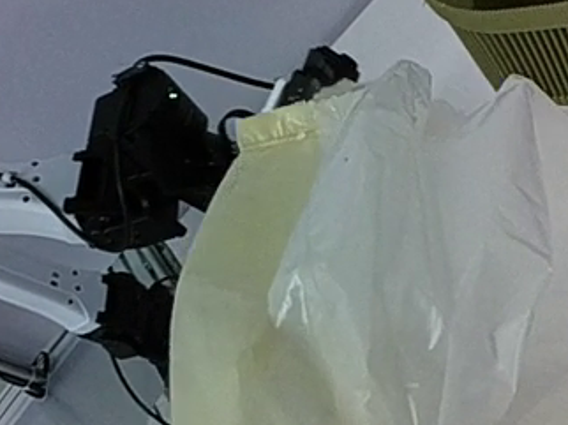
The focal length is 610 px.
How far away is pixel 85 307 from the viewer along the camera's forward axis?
0.629m

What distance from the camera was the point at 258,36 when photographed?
32.32 inches

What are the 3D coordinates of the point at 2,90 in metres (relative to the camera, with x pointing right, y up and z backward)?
(-0.340, 0.147, -0.670)

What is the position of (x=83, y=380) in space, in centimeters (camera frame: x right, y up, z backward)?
(-29.9, -25.2, -85.3)

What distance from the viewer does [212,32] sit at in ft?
2.557

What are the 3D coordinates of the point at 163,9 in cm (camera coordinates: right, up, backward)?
(-15.1, 25.6, -72.7)

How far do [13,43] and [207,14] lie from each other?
254 mm

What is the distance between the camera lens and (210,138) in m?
0.414

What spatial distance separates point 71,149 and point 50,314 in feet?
0.795

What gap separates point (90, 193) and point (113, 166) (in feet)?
0.152

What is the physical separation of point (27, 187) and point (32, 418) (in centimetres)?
59.9

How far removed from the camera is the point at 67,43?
2.244 ft

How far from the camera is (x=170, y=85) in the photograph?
14.77 inches

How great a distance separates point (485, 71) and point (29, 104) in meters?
0.539

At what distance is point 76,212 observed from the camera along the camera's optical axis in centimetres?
43.7

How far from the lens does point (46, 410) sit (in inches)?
34.59

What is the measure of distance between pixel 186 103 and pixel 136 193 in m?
0.080

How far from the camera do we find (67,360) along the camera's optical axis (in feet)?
2.948
